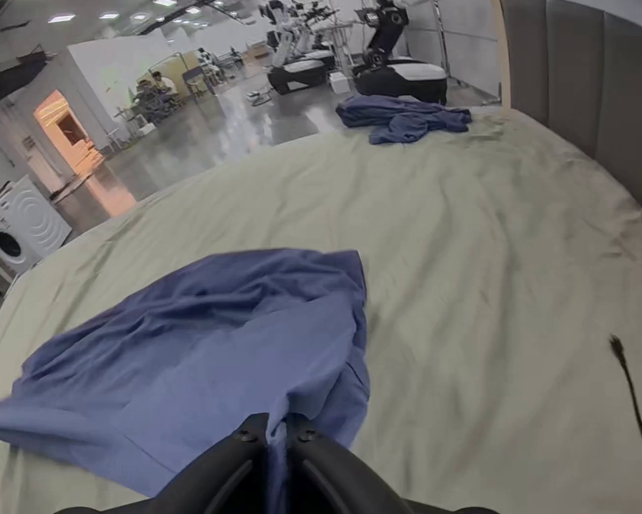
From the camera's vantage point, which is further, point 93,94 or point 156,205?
point 93,94

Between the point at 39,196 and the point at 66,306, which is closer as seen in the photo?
the point at 66,306

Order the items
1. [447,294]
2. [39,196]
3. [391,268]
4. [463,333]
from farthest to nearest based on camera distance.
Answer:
[39,196], [391,268], [447,294], [463,333]

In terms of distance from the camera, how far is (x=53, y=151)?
435.2 centimetres

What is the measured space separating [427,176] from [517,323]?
0.288m

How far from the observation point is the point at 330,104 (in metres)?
2.524

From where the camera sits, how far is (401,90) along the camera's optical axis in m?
1.838

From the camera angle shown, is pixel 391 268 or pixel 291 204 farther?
pixel 291 204

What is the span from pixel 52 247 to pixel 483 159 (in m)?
3.206

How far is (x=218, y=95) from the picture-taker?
4.994m

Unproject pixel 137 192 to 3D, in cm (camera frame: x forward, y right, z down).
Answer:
(238.6, -180.7, -72.3)

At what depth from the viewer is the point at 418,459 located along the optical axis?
0.176 metres

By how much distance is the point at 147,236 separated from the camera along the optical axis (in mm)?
528

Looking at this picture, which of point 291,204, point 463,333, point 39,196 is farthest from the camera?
point 39,196

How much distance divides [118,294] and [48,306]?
31.9 centimetres

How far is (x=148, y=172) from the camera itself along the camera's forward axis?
9.085 feet

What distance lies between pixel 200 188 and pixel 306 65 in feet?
10.749

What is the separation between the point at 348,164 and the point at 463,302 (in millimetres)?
352

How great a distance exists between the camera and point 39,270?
661 mm

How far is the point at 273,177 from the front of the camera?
560 mm

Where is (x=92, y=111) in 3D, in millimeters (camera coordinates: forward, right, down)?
(4441, -4951, -3680)

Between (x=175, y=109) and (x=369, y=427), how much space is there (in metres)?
7.005

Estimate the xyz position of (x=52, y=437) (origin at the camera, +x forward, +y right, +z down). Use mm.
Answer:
(183, -337, 217)
